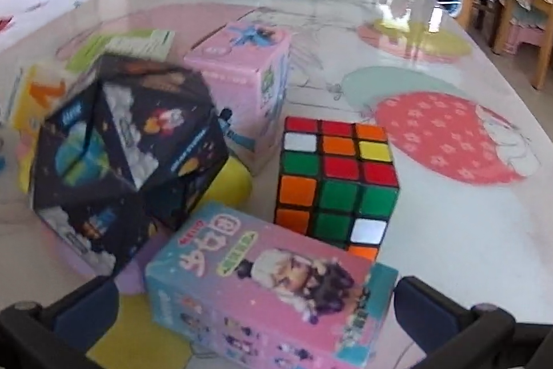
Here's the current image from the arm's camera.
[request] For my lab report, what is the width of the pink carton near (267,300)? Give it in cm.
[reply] Looks like 4.9 centimetres.
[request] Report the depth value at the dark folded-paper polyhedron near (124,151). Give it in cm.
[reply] About 12.7 centimetres.
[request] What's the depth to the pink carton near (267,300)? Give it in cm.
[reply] The pink carton near (267,300) sits about 12.7 centimetres away.
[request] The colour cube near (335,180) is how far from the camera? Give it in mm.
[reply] That's 161 millimetres.
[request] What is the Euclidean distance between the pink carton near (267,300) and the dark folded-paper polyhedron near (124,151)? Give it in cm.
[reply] It's about 6.3 centimetres.
